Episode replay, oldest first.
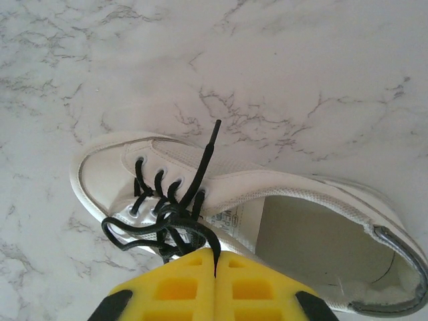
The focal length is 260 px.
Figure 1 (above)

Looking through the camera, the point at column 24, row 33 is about 0.283 m away.
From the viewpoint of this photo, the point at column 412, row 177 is 0.170 m away.
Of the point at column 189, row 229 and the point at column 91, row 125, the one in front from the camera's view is the point at column 189, row 229.
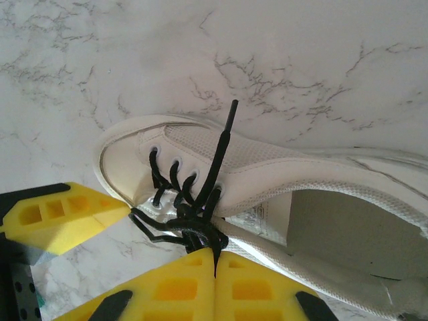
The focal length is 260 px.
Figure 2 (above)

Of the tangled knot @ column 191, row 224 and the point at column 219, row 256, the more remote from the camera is the tangled knot @ column 191, row 224.
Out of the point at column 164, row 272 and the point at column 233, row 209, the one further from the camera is the point at column 233, row 209.
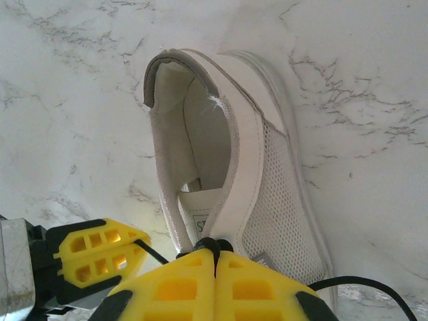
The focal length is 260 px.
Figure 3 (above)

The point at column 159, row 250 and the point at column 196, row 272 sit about 0.186 m from each other.
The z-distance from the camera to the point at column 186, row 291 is 0.073 m.
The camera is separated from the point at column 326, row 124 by 0.169 m.
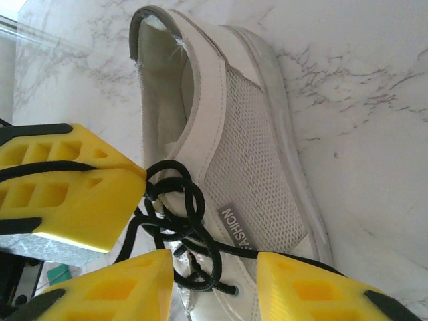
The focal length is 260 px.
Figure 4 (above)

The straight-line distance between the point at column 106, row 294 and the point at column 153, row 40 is 0.149 m.
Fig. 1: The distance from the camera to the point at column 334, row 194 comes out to 0.121 m.
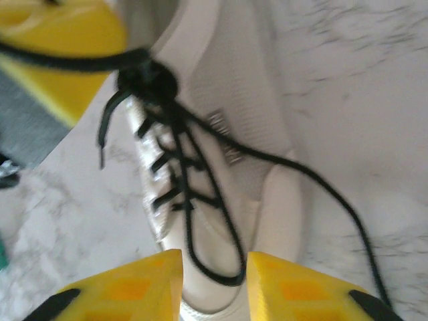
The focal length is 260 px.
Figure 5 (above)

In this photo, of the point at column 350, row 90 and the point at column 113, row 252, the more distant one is the point at column 113, row 252.
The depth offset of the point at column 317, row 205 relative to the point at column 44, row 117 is 0.063 m.
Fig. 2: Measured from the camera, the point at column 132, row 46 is 0.219 m away.
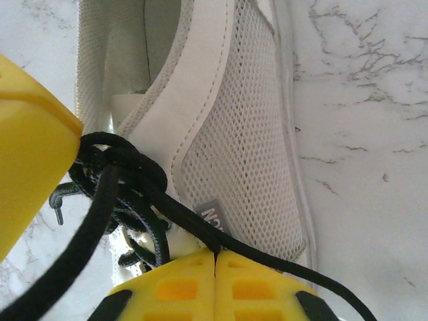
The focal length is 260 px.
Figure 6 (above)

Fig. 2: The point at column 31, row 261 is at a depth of 0.167 m.
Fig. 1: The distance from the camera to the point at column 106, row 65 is 0.248 m.
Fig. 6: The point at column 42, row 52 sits 0.220 m from the camera.
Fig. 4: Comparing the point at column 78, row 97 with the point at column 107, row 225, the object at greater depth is the point at column 78, row 97.
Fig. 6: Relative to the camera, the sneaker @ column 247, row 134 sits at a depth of 0.098 m.
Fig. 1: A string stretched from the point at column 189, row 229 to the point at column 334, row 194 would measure 0.069 m.
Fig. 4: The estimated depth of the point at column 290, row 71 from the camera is 0.175 m.
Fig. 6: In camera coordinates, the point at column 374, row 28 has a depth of 0.115 m.
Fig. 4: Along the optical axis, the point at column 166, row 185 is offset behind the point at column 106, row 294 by 0.052 m.
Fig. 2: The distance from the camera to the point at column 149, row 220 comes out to 0.153 m.
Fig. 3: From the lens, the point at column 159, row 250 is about 0.247 m away.
